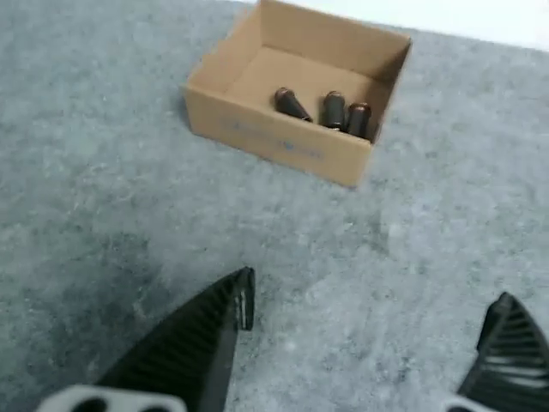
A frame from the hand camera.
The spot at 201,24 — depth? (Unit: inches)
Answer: 16.6
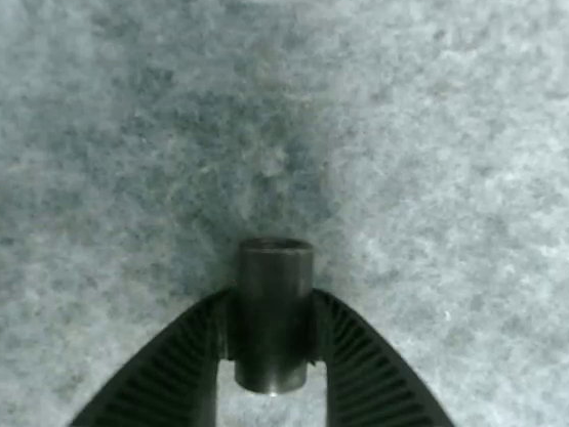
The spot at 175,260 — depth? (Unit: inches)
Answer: 4.9
